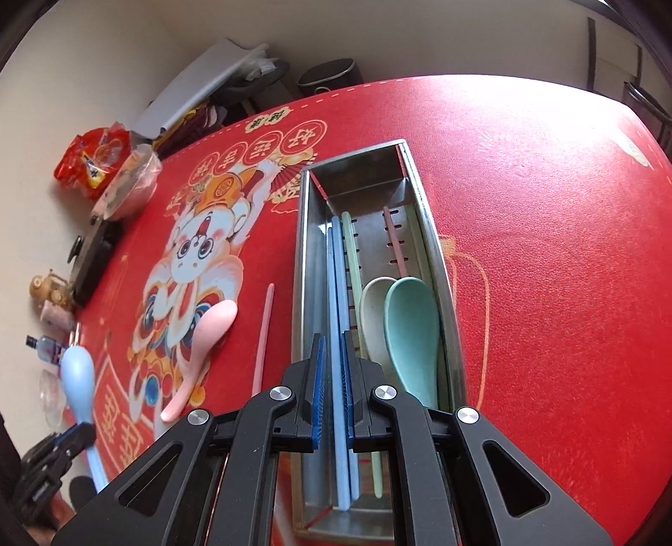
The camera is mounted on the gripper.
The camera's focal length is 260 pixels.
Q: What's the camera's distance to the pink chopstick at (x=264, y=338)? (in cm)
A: 20.4 centimetres from the camera.
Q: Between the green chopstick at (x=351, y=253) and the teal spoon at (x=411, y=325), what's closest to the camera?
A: The closer one is the teal spoon.
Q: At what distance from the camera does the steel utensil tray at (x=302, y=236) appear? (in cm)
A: 18.7 centimetres.
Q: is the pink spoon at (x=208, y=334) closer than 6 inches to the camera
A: No
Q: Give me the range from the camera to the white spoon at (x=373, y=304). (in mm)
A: Estimated at 162 millimetres.
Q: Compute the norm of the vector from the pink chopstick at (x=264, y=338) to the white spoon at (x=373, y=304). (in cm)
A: Roughly 9.8 centimetres.
